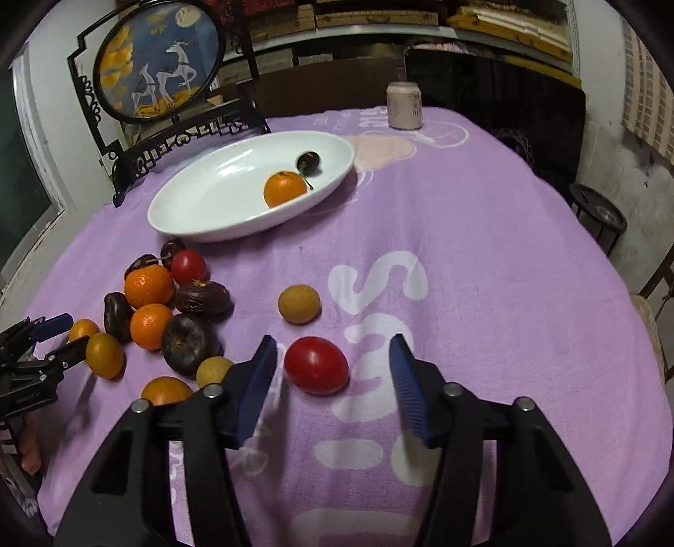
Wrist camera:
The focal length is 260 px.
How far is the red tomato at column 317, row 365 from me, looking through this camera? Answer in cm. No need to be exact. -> That's 12 cm.
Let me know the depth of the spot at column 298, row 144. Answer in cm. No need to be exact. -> Roughly 34 cm.
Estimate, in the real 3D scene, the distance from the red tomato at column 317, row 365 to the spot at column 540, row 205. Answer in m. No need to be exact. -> It's about 0.27 m.
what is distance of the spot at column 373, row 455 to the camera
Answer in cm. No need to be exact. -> Maybe 10 cm.
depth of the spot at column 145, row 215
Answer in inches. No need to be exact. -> About 12 in from the camera.
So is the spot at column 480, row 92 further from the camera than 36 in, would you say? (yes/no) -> Yes.
